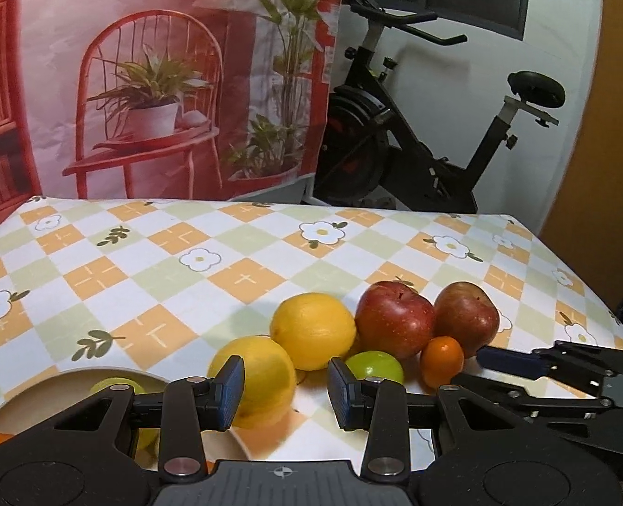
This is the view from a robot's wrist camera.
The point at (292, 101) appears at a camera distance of 1119 mm.
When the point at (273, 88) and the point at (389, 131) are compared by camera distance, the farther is the point at (389, 131).
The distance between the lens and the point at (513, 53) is 1042 mm.
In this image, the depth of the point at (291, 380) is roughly 200 mm.
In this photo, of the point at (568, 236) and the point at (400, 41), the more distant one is the point at (400, 41).
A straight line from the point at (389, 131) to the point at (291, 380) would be 1281 mm long.
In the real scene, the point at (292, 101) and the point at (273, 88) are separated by 107 mm, point to point.
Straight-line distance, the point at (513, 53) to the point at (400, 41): 512 mm.
